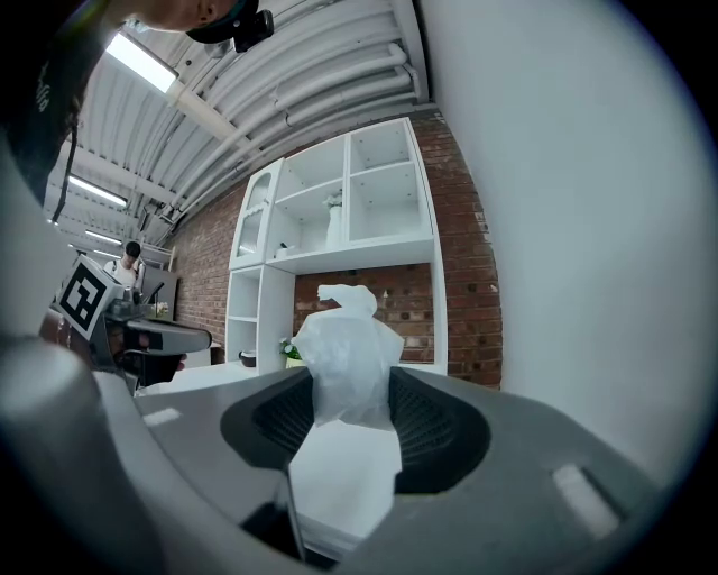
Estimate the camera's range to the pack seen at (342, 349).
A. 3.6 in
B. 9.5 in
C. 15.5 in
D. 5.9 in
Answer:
A
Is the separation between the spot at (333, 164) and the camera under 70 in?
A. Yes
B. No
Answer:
A
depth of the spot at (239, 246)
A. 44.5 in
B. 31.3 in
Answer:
B
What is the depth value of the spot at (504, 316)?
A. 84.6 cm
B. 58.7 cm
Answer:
B
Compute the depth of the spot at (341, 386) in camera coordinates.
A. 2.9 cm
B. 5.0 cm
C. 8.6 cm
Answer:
C
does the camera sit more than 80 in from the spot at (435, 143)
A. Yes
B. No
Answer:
B
